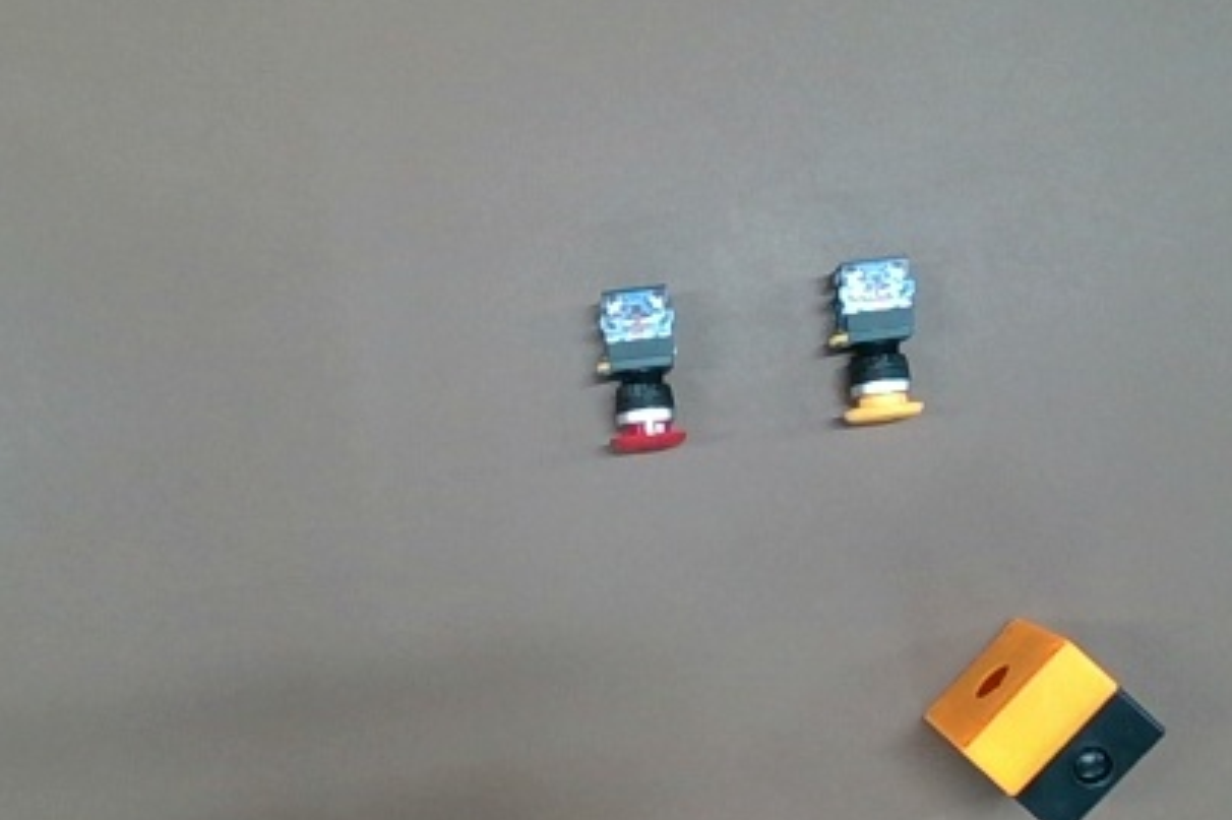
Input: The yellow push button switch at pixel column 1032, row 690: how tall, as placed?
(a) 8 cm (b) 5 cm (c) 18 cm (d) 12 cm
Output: (a) 8 cm
